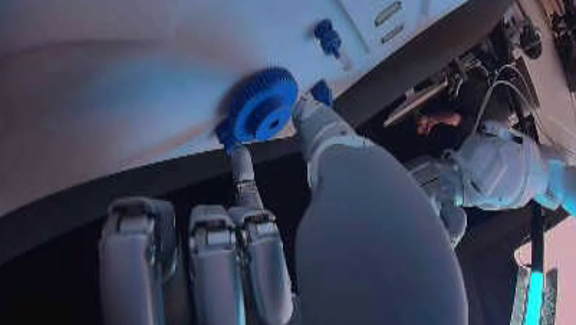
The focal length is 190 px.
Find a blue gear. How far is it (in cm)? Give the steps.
Pixel: (262, 107)
Edges: (219, 139), (295, 82)
Size in pixels = √((295 - 219)² + (139 - 82)²) = 95 px
Physical size ≈ 7.4 cm
Depth = focal length · physical size / size in pixels = 190 · 7.4 / 95 = 14.8 cm
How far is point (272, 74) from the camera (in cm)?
12.8
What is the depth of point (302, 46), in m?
0.124
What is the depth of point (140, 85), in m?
0.073
